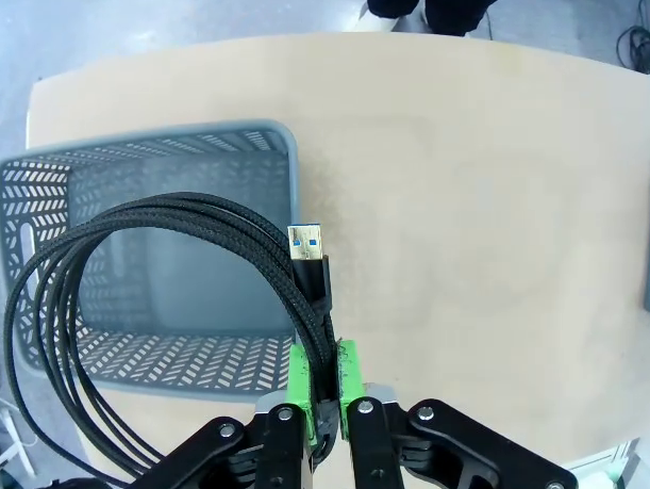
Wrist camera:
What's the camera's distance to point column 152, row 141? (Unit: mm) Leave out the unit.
319
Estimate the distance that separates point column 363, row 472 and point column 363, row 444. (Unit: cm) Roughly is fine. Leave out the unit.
1
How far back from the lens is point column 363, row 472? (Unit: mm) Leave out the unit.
77
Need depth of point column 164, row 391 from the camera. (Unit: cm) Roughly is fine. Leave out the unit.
32
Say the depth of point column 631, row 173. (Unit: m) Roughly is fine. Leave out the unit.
0.43
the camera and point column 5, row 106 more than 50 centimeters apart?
yes
